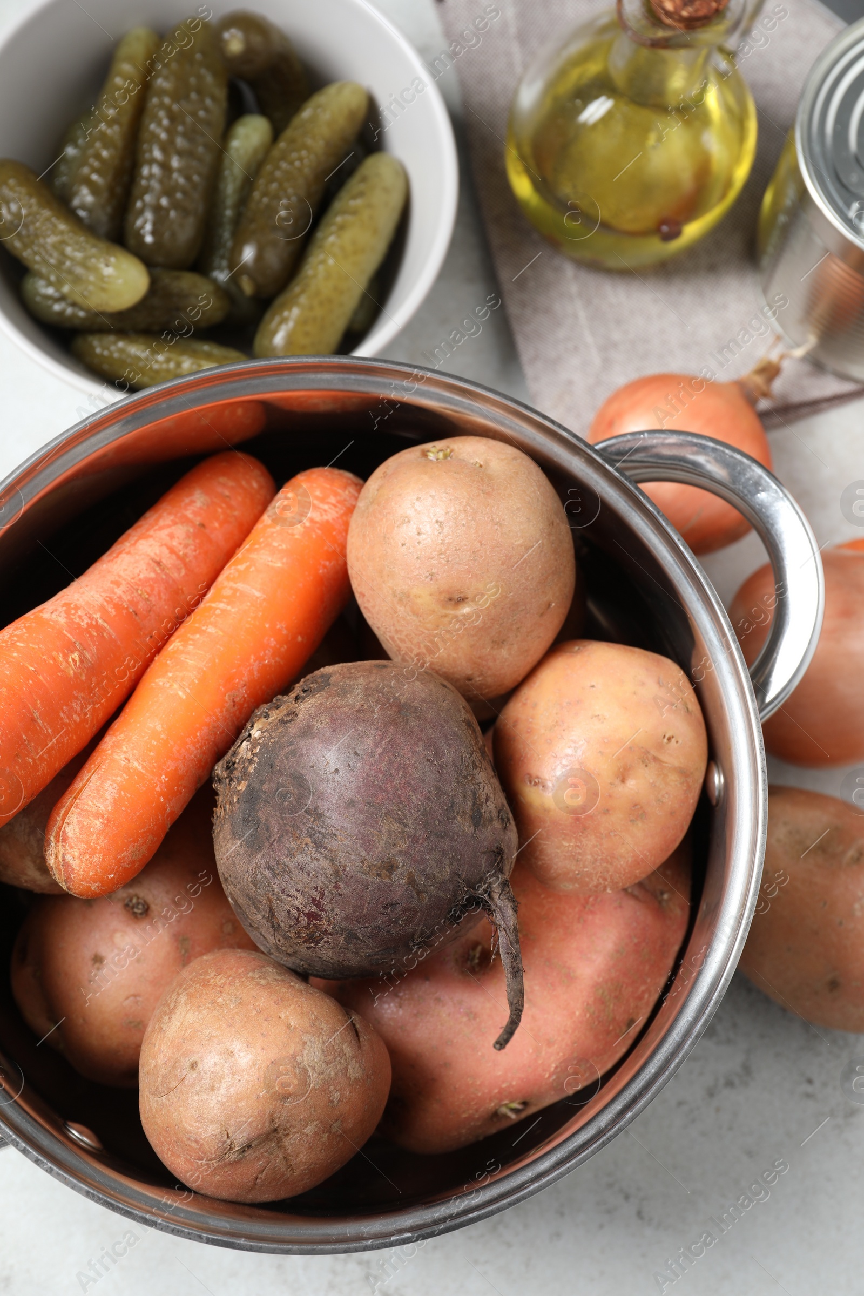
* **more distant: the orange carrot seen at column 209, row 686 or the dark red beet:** the orange carrot
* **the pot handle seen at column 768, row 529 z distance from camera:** 34.4 centimeters
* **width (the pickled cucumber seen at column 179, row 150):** 2.6 centimeters
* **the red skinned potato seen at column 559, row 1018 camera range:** 34.5 centimeters
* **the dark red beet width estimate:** 6.9 centimeters
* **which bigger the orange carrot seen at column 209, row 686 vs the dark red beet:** the orange carrot
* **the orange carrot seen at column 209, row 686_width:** 2.9 centimeters
